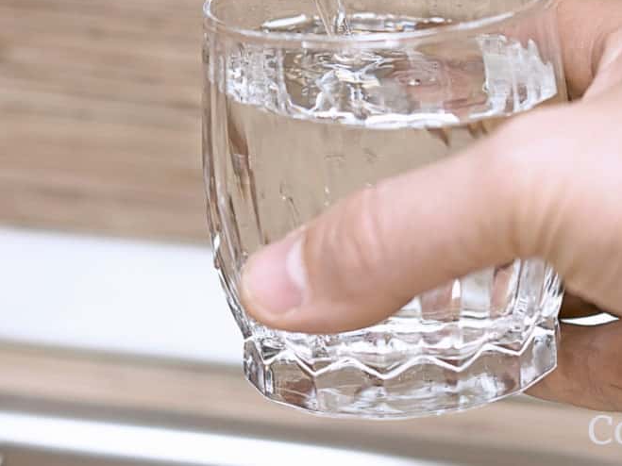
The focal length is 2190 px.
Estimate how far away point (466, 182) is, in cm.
44.6
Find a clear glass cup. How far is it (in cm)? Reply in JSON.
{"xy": [367, 137], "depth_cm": 45.5}
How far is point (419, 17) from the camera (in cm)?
50.6
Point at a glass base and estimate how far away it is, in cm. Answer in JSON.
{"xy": [402, 381], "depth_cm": 48.0}
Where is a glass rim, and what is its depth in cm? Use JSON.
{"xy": [377, 36], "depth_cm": 44.3}
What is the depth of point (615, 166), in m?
0.451
